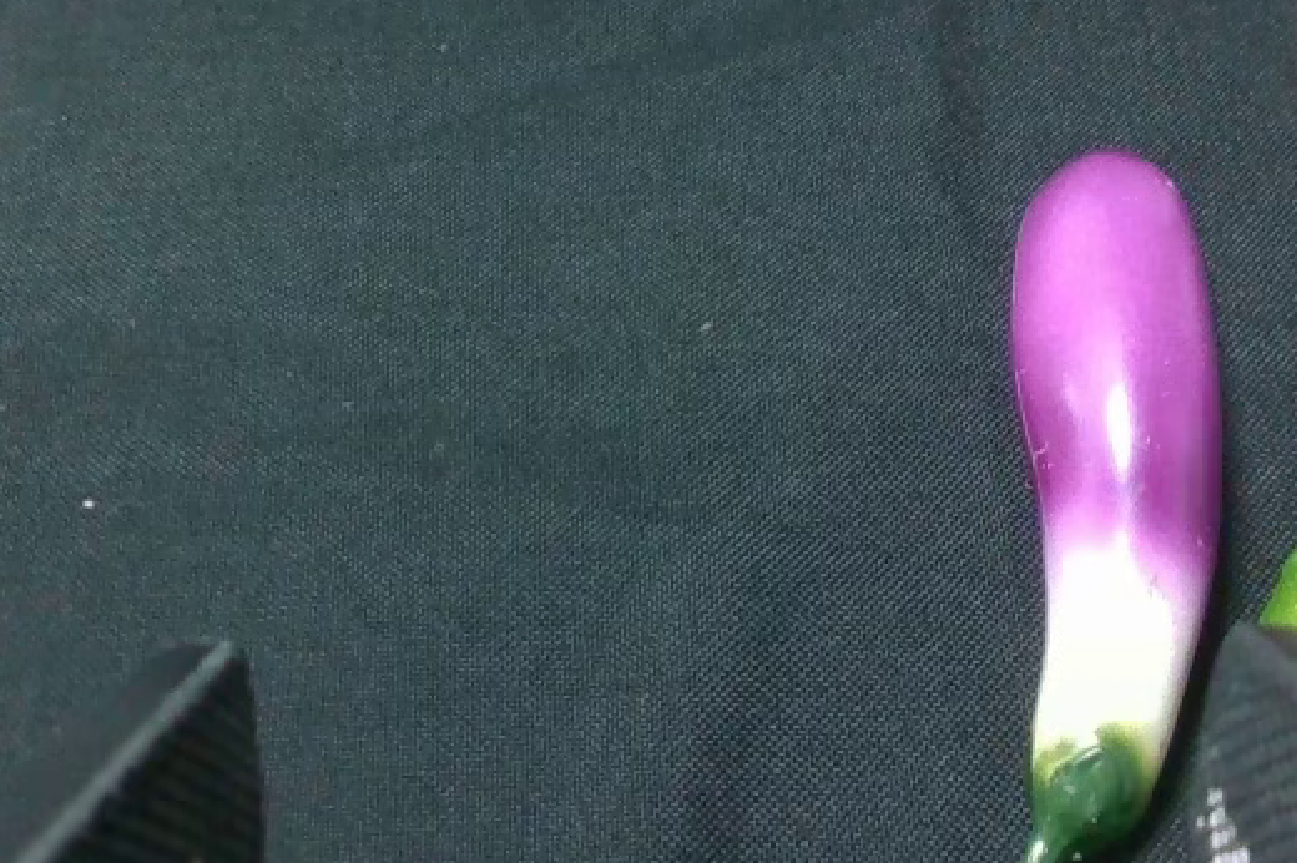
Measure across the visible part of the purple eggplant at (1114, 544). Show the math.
Physical size ≈ 17.8 cm
Edge pixels: (1112, 845), (1118, 154)
Apparent size = √((1118 - 1112)² + (845 - 154)²) = 691 px
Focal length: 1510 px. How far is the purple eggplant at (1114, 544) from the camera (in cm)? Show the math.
Depth = focal length · physical size / apparent size = 1510 · 17.8 / 691 = 38.9 cm
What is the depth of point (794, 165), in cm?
45.0
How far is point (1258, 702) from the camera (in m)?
0.109
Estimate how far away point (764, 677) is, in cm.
36.8
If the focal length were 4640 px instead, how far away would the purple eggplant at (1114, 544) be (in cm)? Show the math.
Depth = focal length · physical size / apparent size = 4640 · 17.8 / 691 = 119.5 cm
